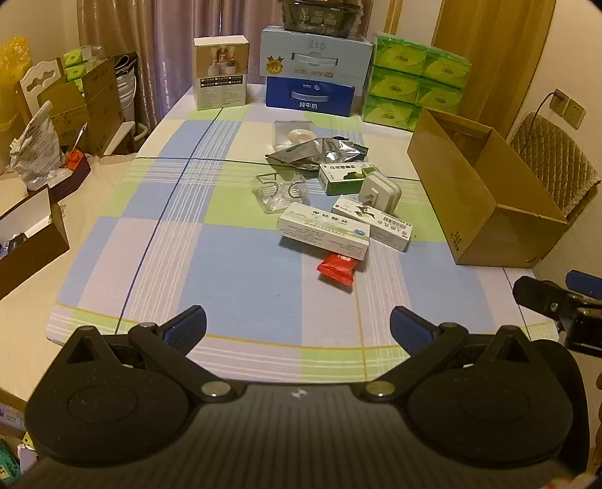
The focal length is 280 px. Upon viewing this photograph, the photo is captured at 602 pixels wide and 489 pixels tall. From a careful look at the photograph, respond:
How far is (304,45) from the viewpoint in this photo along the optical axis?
1.836 ft

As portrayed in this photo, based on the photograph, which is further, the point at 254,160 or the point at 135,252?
the point at 254,160

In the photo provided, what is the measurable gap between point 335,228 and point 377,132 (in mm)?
430

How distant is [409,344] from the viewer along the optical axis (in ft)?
0.356

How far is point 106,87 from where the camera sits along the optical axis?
0.958m

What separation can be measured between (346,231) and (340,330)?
0.128 m

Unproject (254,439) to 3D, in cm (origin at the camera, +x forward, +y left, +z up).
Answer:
(4.4, 0.9, -3.9)

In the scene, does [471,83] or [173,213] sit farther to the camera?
[471,83]

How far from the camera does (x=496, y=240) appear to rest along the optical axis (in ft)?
1.176

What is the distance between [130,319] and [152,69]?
1.665 m

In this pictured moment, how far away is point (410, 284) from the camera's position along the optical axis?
0.373 m

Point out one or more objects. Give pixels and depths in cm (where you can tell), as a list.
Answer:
- clear case [295, 135]
- cardboard box [485, 196]: 33.2 cm
- silver foil bag [316, 152]: 50.1 cm
- dark food container [320, 16]: 50.5 cm

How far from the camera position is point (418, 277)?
1.256 ft

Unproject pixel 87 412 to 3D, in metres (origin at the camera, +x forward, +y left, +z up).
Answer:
(0.040, 0.048, -0.039)

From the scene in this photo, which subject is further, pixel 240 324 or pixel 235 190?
pixel 235 190

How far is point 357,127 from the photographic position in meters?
0.673

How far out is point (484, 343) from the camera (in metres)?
0.077

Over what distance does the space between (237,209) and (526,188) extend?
0.578 metres
